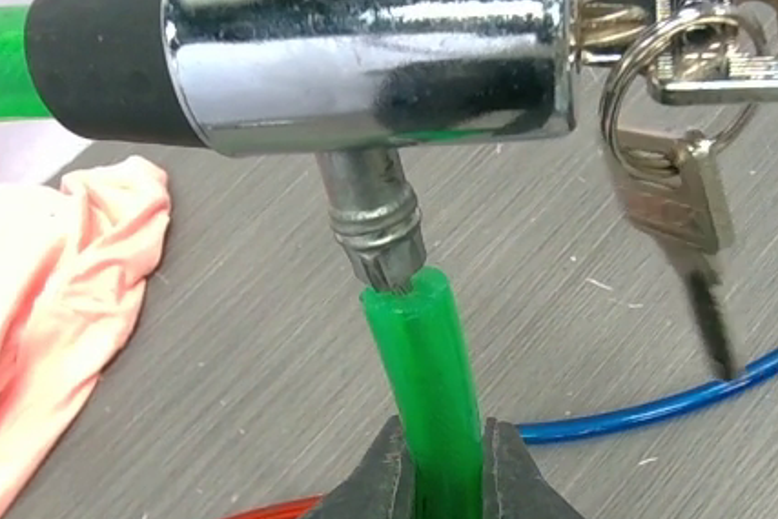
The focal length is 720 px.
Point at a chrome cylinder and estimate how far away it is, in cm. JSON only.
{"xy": [430, 39], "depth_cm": 6.8}
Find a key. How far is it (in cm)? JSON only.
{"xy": [682, 212], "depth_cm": 8.4}
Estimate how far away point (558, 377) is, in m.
0.411
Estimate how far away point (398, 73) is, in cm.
7.0
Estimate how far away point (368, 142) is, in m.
0.077
